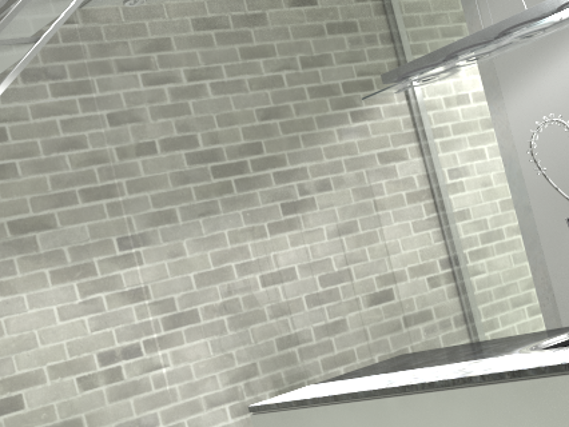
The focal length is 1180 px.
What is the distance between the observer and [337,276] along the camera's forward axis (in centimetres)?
662

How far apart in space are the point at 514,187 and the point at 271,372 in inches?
61.5

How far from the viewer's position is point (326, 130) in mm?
6796

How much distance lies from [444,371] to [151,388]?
2.04 m

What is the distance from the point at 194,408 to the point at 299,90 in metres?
1.96

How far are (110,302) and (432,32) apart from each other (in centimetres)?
263

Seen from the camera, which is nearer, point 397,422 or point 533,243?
point 397,422

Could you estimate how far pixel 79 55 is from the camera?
588 centimetres

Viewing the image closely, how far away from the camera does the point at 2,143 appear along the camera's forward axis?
5.51 metres

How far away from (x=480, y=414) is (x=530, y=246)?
2.27 m

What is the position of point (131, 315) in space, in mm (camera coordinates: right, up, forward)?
(-747, -498, 5739)

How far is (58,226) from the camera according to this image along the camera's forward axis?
559 cm

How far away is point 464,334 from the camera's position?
23.5 ft

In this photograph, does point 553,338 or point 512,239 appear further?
point 512,239

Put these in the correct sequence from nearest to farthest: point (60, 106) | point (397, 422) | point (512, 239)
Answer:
point (397, 422) < point (60, 106) < point (512, 239)

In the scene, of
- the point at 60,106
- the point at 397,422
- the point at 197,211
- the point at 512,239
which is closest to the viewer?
the point at 397,422

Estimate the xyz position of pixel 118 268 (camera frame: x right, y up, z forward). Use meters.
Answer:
(-0.81, -0.27, 5.75)

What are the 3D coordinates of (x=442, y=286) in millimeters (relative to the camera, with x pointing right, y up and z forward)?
(946, -439, 7119)

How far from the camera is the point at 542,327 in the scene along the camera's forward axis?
6.75 metres

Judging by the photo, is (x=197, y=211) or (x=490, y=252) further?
(x=490, y=252)

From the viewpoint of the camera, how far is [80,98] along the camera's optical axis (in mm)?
5827

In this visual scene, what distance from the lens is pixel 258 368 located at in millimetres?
6144

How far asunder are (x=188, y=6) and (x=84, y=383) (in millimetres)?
2124
